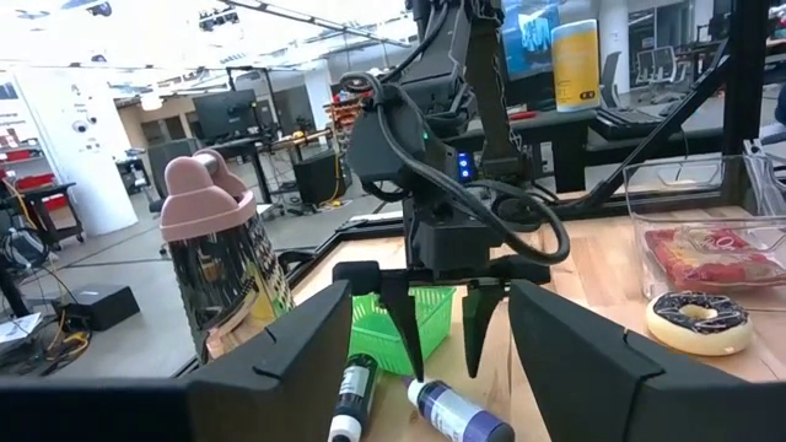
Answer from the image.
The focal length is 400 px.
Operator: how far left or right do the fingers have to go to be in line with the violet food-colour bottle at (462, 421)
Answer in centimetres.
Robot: 3.9 to the right
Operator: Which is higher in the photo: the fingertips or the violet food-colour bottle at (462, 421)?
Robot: the fingertips
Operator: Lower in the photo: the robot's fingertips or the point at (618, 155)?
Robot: the robot's fingertips
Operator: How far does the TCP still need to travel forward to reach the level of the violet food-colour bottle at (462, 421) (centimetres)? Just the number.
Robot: 13.4
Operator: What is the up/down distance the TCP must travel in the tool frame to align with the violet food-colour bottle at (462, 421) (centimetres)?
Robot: 18.6 down
